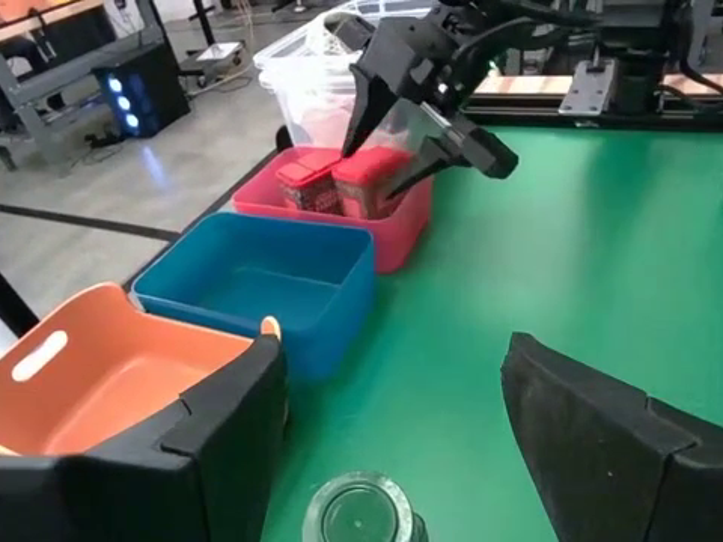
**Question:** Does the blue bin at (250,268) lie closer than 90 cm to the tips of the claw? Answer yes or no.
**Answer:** Yes.

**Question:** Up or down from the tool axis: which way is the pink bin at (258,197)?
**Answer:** Down.

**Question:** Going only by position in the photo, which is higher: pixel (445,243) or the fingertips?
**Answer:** Pixel (445,243).

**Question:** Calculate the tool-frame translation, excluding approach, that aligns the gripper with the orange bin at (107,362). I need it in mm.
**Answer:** 221 mm left; 160 mm down.

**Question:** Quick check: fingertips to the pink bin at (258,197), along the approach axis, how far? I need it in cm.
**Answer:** 43.1 cm.

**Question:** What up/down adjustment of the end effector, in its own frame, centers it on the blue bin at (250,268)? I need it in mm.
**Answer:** 118 mm down.

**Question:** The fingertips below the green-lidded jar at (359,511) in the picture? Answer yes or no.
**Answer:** No.

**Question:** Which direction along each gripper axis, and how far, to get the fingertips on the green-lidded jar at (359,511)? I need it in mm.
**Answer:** 6 mm left; 104 mm down; 58 mm forward.

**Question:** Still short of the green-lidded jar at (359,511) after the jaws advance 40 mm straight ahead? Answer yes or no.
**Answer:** Yes.

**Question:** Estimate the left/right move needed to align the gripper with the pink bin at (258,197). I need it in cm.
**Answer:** 10.9 cm left.

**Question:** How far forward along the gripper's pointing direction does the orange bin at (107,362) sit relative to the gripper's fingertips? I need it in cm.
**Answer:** 27.5 cm.

